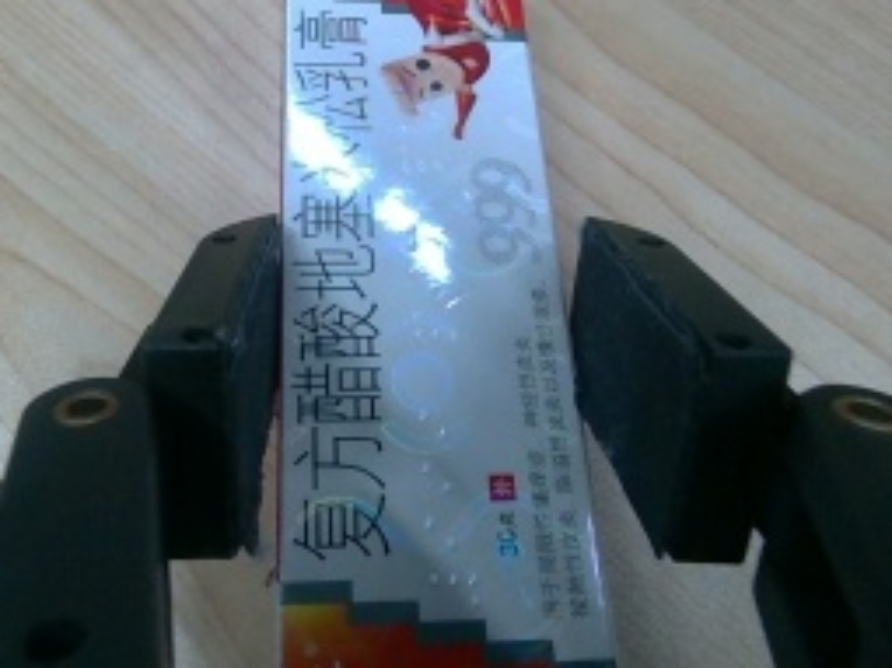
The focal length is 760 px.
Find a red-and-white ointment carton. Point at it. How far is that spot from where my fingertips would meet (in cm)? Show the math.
Where the fingertips would meet: pixel (412, 292), depth: about 11.2 cm
Red-and-white ointment carton: pixel (439, 529), depth: about 7.8 cm
Ahead = object depth - fingertip depth = 7.8 - 11.2 = -3.4 cm
Right of the fingertips: about 0.0 cm
Down from the fingertips: about 2.2 cm
Distance = sqrt(ahead^2 + right^2 + down^2) = sqrt((-3.4)^2 + 0.0^2 + 2.2^2) = 4.0 cm
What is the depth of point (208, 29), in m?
0.150
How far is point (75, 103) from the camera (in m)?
0.142
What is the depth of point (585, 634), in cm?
7.5
